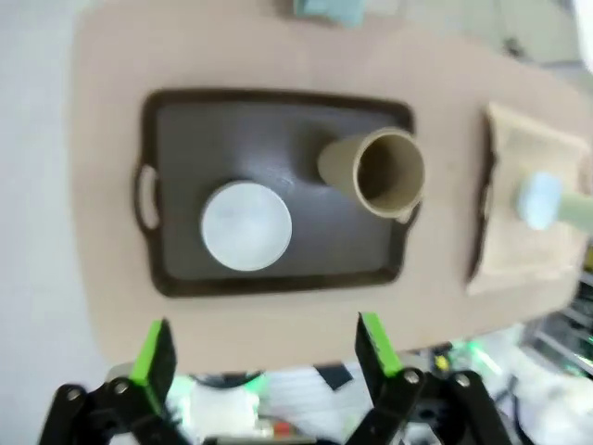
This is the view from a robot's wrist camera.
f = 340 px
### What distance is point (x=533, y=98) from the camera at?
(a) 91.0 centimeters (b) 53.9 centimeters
b

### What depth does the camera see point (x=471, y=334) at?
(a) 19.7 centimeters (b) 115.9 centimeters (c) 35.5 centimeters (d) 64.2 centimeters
d

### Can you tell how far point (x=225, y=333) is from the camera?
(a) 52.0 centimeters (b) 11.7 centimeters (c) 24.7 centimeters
a

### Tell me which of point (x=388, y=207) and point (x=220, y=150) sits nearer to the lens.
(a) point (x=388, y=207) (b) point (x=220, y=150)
a

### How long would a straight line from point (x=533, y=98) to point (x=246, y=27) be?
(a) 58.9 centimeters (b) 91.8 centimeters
a

